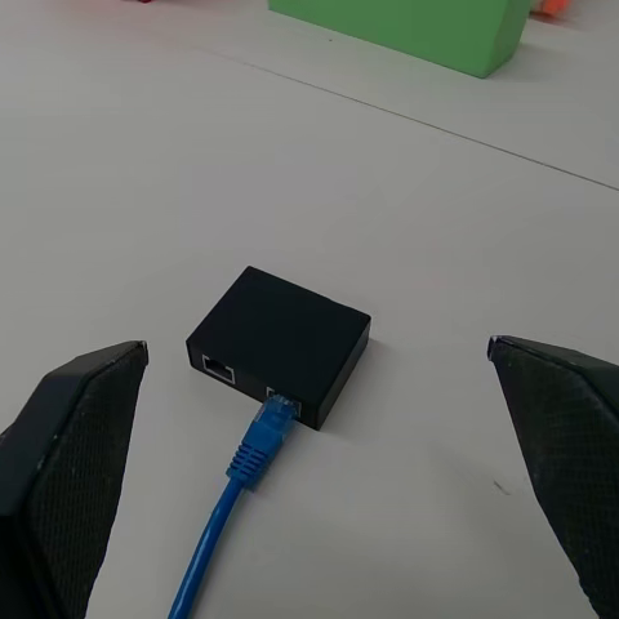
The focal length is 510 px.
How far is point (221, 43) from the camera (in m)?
0.391
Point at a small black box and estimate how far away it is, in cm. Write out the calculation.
Position in the image: (279, 338)
Edges: (250, 394), (304, 289)
Apparent size = sqrt((304 - 250)^2 + (394 - 289)^2) = 118 px
Real size: about 4.3 cm
Depth = focal length * real size / apparent size = 510 * 4.3 / 118 = 18.6 cm
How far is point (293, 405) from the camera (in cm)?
16.5
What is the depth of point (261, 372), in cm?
16.9
